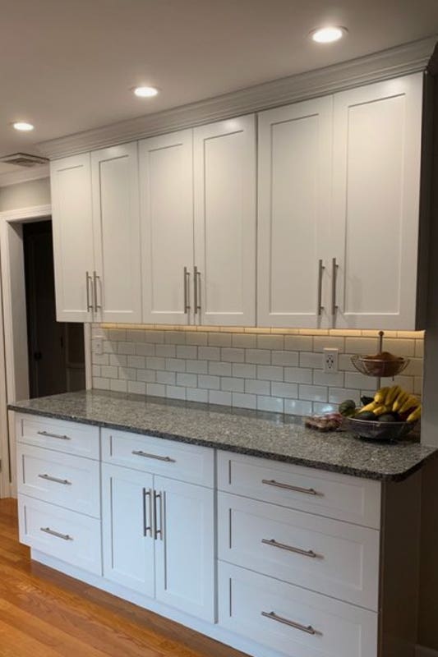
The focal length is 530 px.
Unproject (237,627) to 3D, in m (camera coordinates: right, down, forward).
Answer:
(0.08, 1.25, 2.23)

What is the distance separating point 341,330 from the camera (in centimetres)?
252

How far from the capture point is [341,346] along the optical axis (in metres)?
2.56

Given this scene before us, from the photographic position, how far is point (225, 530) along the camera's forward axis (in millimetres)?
2248

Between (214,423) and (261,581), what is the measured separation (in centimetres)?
72

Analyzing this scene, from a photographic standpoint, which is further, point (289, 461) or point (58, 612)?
point (58, 612)

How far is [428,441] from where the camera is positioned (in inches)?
83.4

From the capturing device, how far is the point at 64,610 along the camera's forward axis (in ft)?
8.72

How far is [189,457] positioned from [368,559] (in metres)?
0.85

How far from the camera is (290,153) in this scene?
90.8 inches

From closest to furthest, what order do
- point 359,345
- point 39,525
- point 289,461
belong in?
point 289,461 → point 359,345 → point 39,525

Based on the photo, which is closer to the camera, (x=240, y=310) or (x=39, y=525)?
(x=240, y=310)

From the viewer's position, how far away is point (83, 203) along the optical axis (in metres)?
3.09

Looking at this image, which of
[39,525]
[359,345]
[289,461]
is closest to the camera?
[289,461]

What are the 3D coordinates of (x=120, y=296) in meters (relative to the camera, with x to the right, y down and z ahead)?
(-0.55, -0.18, 2.98)

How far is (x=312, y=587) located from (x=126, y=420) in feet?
3.75

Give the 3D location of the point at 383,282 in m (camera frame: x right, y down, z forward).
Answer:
(0.64, -0.18, 2.09)

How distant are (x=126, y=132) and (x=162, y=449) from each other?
1657 millimetres

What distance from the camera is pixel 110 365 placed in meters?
3.51

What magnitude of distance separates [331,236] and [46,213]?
87.7 inches

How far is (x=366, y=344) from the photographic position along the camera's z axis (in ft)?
8.18

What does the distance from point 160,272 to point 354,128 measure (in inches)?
46.9
